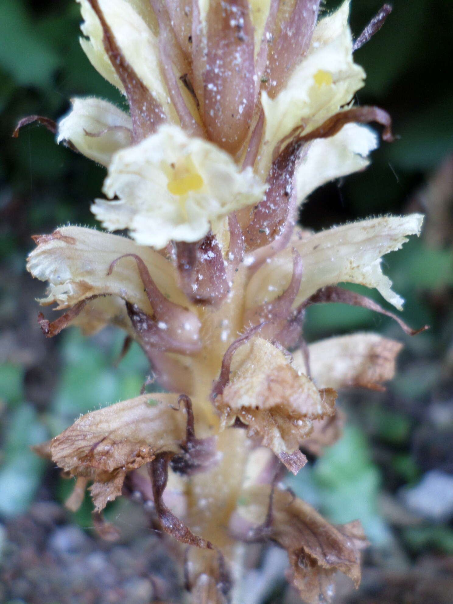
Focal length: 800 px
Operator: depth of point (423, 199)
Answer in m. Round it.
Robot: 0.19 m
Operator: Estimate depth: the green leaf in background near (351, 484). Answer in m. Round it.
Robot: 0.14 m
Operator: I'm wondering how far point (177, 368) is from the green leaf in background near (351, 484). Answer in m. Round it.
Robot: 0.07 m
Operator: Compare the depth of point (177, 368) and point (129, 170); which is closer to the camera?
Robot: Point (129, 170)
